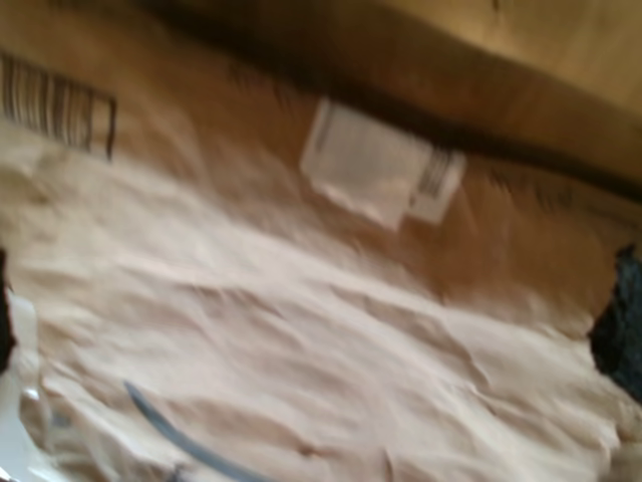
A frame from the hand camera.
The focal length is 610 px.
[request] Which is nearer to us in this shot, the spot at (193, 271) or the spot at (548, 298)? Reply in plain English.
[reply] Of the spot at (193, 271) and the spot at (548, 298), the lower depth value goes to the spot at (548, 298).
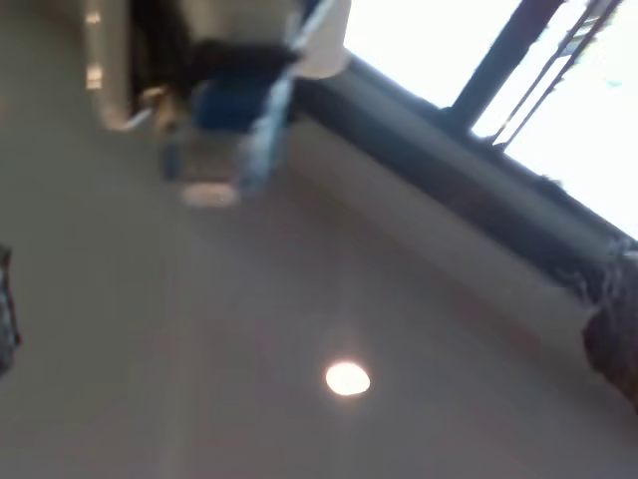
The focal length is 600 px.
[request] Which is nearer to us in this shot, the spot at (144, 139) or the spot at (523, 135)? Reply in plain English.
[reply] Of the spot at (144, 139) and the spot at (523, 135), the lower depth value goes to the spot at (144, 139).
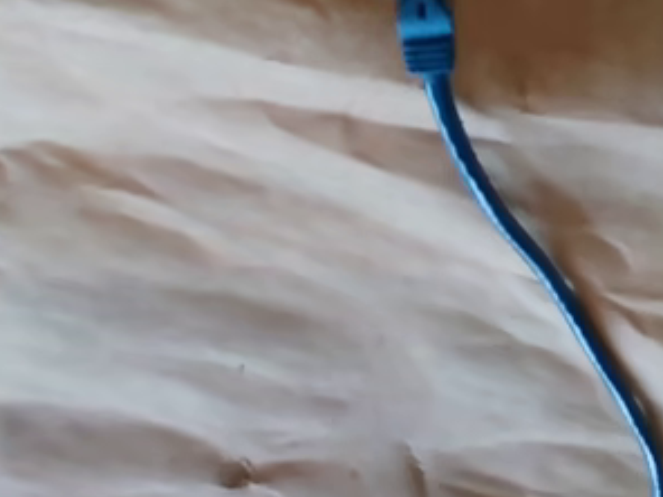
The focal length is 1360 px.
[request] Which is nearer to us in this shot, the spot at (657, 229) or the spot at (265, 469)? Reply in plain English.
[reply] Of the spot at (657, 229) and the spot at (265, 469), the lower depth value goes to the spot at (657, 229).
